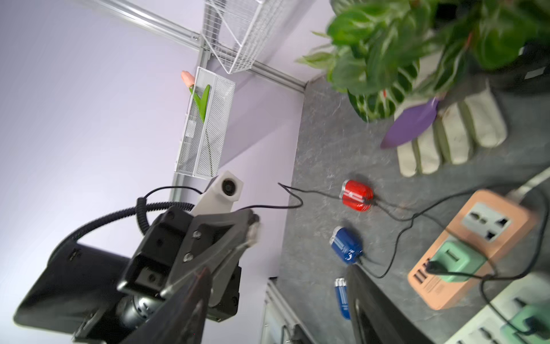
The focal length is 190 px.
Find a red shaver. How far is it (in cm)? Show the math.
Position in the image: (357, 195)
Edge pixels: (341, 191), (372, 200)
Span in the image = sqrt((372 - 341)^2 + (200 - 191)^2) = 32 px
Actual span: about 6.6 cm
Distance = focal length * actual span / span in the image = 190 * 6.6 / 32 = 39.2 cm
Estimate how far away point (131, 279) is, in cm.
15.2
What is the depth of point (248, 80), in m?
0.722
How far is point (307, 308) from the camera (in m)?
0.542
